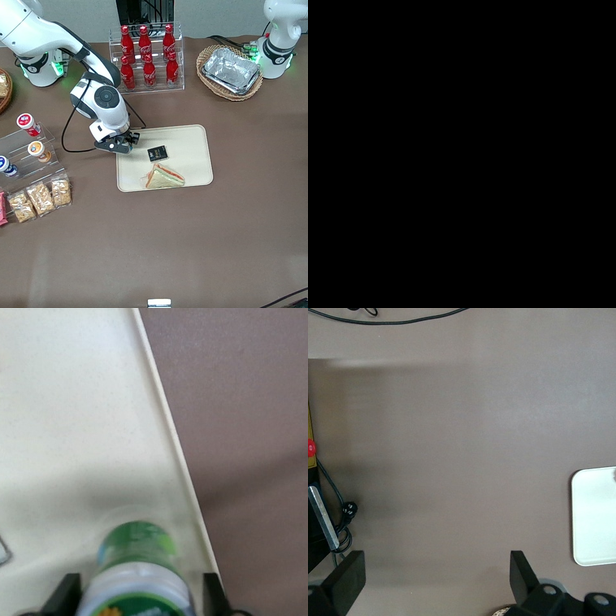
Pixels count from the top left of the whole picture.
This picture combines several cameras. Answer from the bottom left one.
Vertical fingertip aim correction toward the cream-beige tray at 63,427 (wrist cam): Up.
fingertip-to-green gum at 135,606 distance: 0.027 m.
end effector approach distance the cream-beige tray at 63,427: 0.048 m.
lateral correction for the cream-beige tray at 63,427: Left 0.053 m.
